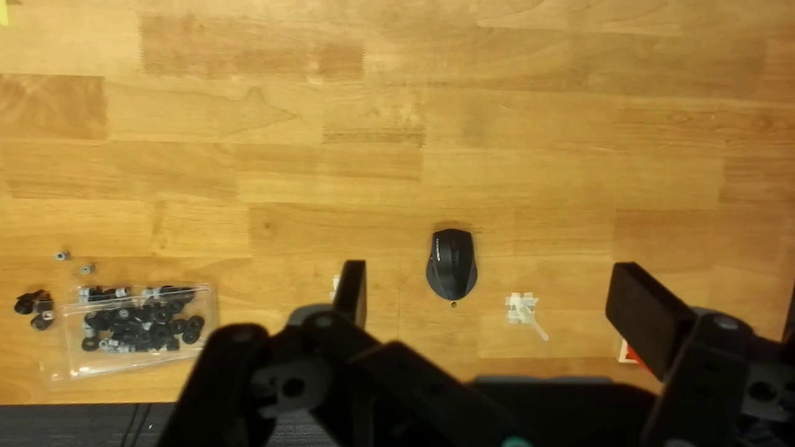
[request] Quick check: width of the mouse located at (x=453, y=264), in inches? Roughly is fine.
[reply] 3 inches
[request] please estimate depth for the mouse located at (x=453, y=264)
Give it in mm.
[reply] 608 millimetres
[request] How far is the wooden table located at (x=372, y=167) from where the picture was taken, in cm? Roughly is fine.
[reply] 61 centimetres
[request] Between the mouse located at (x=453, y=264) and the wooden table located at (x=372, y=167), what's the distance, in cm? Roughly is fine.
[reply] 17 centimetres
